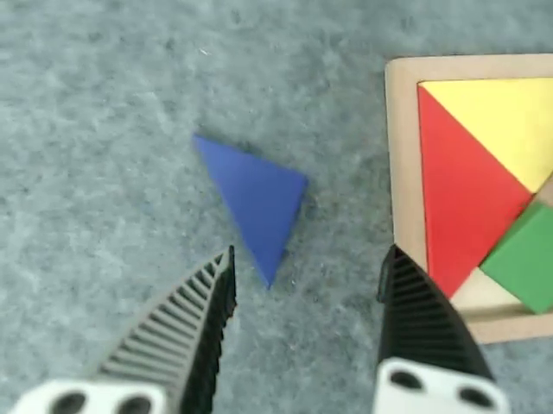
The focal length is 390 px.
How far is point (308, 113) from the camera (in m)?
0.163
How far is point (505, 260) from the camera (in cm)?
16.4
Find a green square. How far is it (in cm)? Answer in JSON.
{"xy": [523, 258], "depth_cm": 16.4}
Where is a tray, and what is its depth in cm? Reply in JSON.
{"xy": [398, 173], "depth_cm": 16.1}
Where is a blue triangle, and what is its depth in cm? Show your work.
Position in the image: (254, 195)
Opposite edges: (231, 212), (303, 175)
Size in pixels = √((303 − 231)² + (212 − 175)²) = 81 px
Actual size ≈ 3.2 cm
Distance = focal length × actual size / size in pixels = 390 × 3.2 / 81 = 15.4 cm
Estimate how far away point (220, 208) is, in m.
0.159
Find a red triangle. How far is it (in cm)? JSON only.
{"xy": [458, 208], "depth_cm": 16.3}
